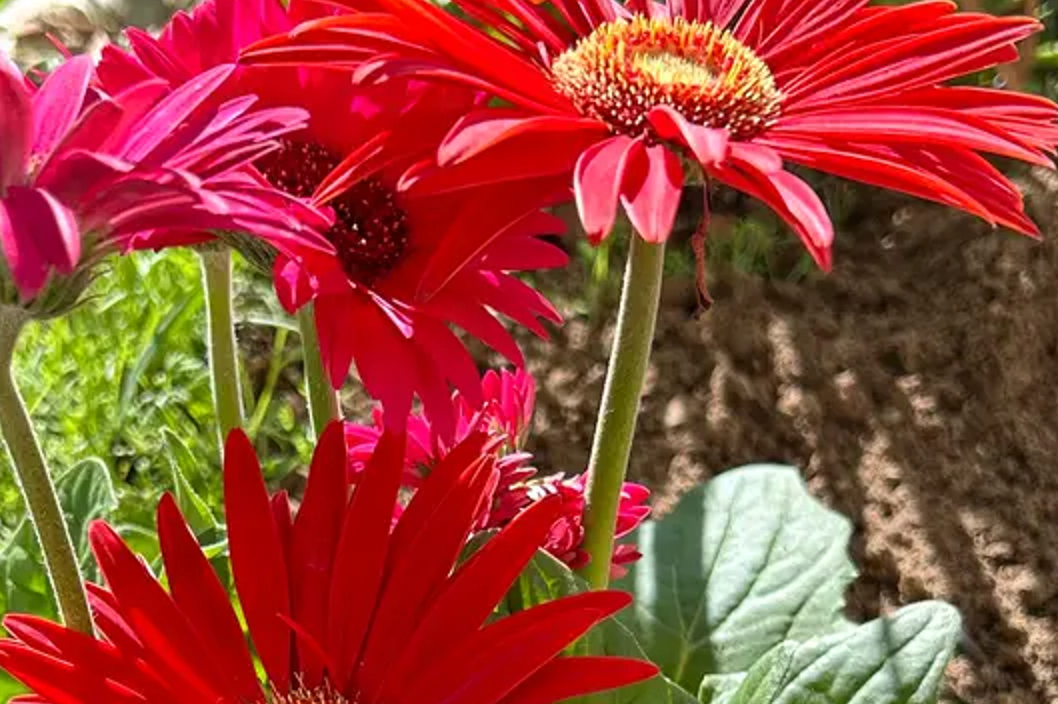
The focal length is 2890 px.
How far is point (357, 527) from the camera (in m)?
0.398
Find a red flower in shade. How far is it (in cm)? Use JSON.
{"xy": [683, 61], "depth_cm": 40.6}
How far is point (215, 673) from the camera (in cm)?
40.2
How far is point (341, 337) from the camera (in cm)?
40.3
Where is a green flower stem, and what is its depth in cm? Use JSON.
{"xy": [623, 403], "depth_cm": 40.7}
